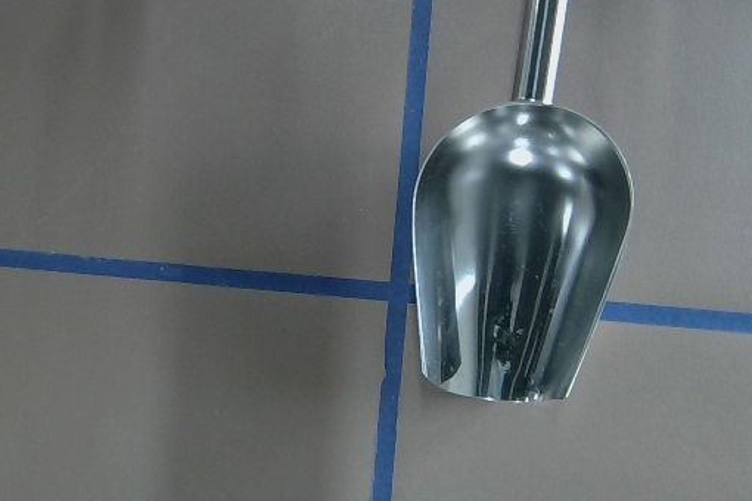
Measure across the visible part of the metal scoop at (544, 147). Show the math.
Real size: about 7.6 cm
Edges: (461, 124), (627, 171)
Size in pixels = sqrt((627 - 461)^2 + (171 - 124)^2) = 173 px
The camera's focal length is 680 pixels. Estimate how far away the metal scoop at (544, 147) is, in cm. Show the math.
Depth = focal length * real size / size in pixels = 680 * 7.6 / 173 = 29.9 cm
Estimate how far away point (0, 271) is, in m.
0.376
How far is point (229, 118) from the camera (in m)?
0.368
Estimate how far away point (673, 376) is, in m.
0.341
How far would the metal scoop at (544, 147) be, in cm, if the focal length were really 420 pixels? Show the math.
Depth = focal length * real size / size in pixels = 420 * 7.6 / 173 = 18.5 cm
